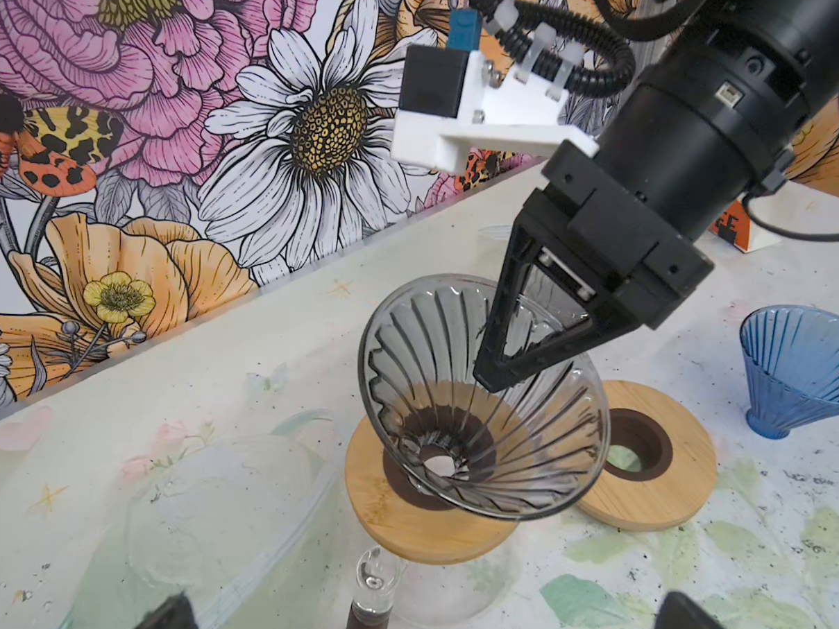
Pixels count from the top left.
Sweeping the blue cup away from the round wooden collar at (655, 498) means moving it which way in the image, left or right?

right

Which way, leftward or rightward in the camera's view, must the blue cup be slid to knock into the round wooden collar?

leftward

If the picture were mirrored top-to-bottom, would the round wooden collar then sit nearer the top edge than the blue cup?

yes

